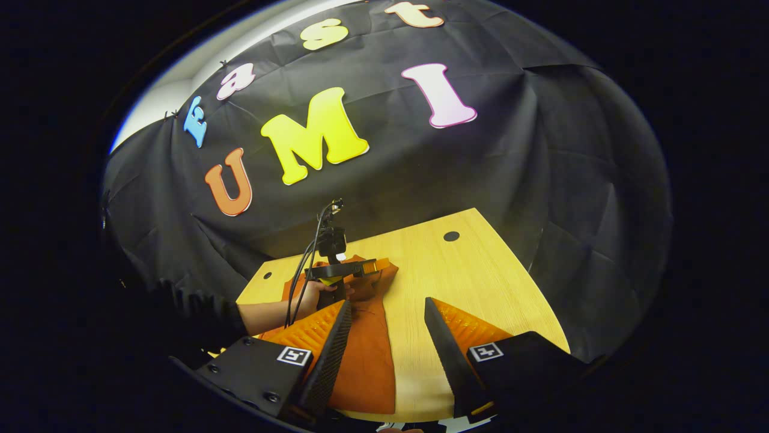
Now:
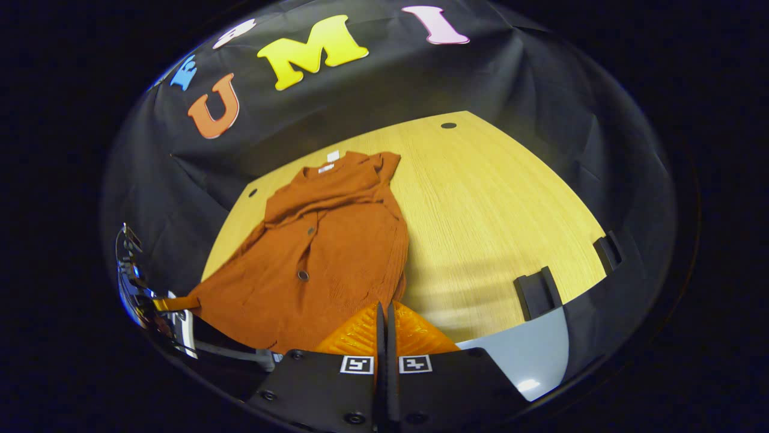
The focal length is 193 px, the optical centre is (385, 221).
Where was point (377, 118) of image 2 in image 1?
[383, 221]
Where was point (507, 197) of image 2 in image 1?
hidden
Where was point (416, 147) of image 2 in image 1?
[414, 262]
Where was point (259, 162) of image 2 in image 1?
[273, 248]
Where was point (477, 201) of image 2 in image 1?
hidden
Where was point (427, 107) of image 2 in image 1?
[433, 207]
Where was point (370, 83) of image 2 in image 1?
[373, 185]
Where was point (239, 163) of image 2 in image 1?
[255, 245]
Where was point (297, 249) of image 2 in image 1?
hidden
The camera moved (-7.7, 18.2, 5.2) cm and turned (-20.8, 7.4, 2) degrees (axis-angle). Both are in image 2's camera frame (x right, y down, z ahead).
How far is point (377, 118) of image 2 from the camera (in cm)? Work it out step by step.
Same point in image 1: (383, 221)
Lens distortion: too large to triangulate
Depth ≈ 64.3 cm
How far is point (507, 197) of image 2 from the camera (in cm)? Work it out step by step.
Same point in image 1: hidden, so can't triangulate
Depth ≈ 30.3 cm
